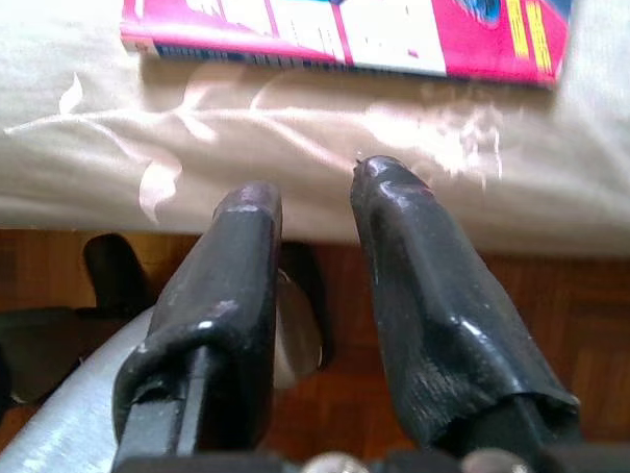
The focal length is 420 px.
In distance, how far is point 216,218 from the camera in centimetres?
7.5

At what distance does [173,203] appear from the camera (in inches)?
10.41

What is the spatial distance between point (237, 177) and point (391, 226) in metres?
0.205

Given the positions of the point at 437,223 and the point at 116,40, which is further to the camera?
the point at 116,40

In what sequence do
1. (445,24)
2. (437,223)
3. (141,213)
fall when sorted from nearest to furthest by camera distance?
(437,223) → (445,24) → (141,213)

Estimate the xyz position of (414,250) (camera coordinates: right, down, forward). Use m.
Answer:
(0.015, 0.002, 0.064)

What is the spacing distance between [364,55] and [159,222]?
0.531 ft

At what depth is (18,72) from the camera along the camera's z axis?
0.234m

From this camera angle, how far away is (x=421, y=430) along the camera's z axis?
2.64 inches

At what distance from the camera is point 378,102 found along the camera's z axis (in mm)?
242

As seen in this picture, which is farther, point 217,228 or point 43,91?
point 43,91

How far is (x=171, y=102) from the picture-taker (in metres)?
0.243

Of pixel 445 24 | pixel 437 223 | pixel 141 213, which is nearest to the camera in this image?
pixel 437 223

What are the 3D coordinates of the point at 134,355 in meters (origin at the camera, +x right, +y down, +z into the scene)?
(-0.029, 0.019, 0.067)

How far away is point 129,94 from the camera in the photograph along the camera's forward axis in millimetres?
241

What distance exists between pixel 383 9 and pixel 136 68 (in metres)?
0.143

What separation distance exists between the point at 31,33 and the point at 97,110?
0.166ft

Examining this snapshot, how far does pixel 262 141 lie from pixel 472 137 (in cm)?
12.5

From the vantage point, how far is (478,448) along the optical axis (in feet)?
0.219

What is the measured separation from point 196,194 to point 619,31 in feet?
0.859

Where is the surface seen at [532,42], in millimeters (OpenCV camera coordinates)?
(121, -108, 231)

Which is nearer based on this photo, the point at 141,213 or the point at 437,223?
the point at 437,223

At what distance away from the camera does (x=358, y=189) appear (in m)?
0.090
